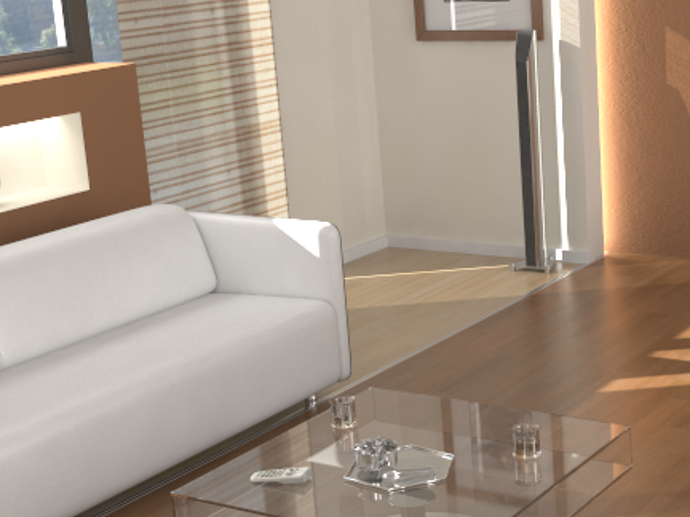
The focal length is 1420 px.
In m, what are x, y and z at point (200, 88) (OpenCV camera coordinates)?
(-0.64, -0.76, 6.41)

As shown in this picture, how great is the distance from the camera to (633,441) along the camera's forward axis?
461 cm

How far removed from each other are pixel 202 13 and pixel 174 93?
1.30 feet

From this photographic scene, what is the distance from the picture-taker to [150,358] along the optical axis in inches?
184

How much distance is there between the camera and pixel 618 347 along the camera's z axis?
18.4 ft

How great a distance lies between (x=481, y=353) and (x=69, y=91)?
1928 mm

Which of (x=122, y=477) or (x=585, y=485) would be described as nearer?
(x=585, y=485)

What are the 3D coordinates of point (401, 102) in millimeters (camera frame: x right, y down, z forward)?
(298, -815, 7418)

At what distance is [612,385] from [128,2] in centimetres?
258

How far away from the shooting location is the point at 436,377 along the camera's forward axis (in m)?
5.44

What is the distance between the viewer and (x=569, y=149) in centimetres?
688

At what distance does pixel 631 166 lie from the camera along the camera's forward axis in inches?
275

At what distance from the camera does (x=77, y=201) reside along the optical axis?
5783mm

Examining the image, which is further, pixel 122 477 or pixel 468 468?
pixel 122 477

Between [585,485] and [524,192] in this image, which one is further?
[524,192]

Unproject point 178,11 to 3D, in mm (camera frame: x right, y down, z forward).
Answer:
(-719, -1073, 6263)

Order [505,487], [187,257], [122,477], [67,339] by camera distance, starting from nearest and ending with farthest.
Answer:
[505,487]
[122,477]
[67,339]
[187,257]

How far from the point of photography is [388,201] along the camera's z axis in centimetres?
762

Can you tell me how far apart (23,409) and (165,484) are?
58cm

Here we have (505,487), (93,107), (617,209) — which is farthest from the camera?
(617,209)

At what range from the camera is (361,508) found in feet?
11.7

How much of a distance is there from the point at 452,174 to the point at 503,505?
398cm

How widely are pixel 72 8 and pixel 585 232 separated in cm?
264
